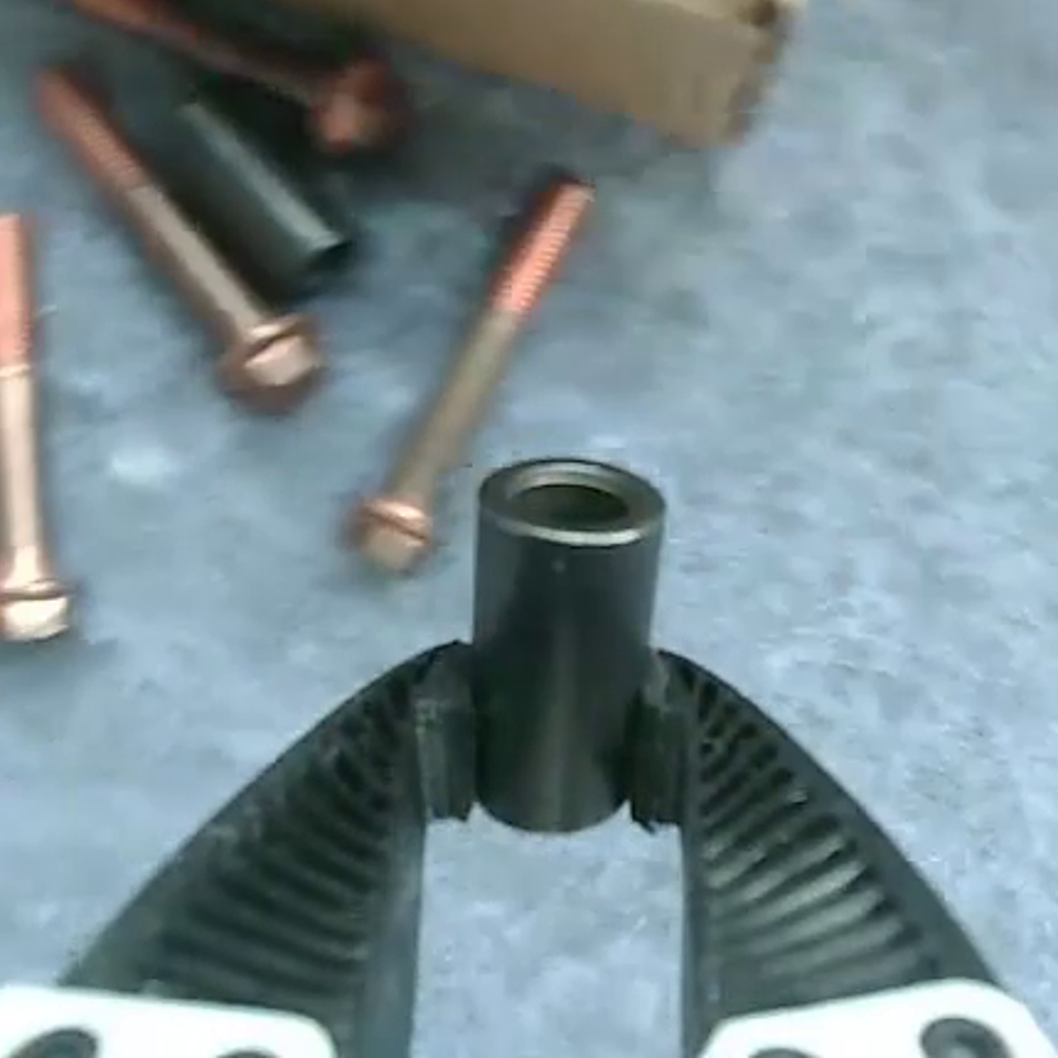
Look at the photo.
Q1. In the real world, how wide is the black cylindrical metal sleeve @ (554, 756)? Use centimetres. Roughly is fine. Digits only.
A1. 2

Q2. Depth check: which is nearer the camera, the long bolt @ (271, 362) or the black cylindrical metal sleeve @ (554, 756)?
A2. black cylindrical metal sleeve

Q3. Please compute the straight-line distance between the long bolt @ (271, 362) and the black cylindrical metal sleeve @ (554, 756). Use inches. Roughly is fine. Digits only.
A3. 4

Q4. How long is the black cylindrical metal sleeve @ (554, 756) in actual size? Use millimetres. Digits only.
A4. 38

